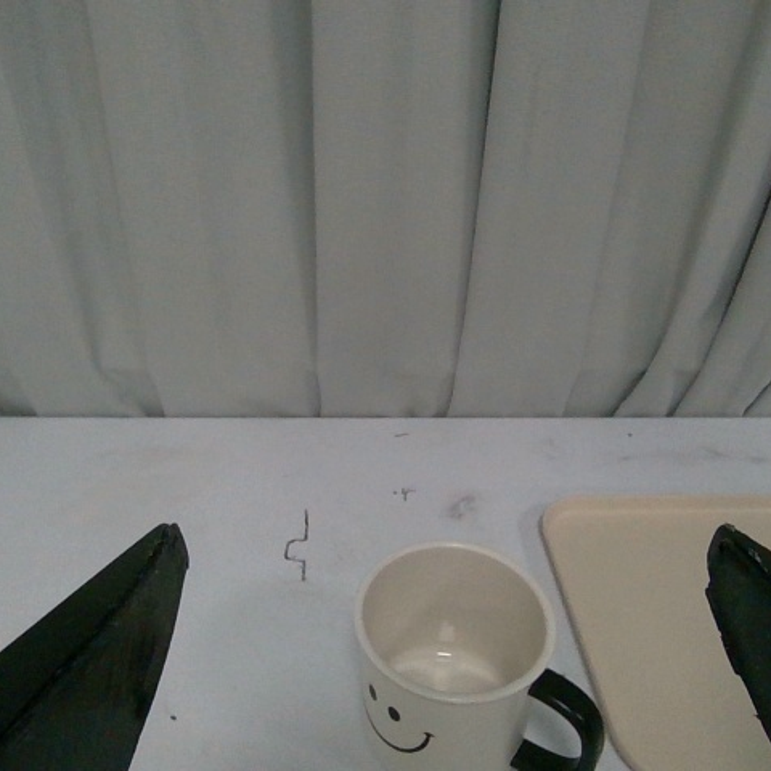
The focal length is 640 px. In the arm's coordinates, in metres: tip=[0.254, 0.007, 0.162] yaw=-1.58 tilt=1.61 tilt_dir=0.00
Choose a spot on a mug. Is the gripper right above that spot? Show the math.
Mug: pixel (440, 675)
Where the gripper would land: below the picture
Error right in the picture ≈ 0.037 m
Error up in the picture ≈ 0.170 m
Picture right, in the arm's axes = (cos(yaw), sin(yaw)) = (cos(-1.58), sin(-1.58)) = (-0.009, -1.000)
Picture up, in the arm's axes = (-sin(yaw), cos(yaw)) = (1.000, -0.009)
Move = error right · picture right + error up · picture up = 0.037 · (-0.009, -1.000) + 0.170 · (1.000, -0.009) = (0.170, -0.039) m
Target = tip + move = (0.254, 0.007) + (0.170, -0.039) = (0.424, -0.032) m
Length of the move = √(0.170² + (-0.039)²) = 0.174 m
Lined up (within 0.02 m)? 0.174 ≥ 0.02, so no
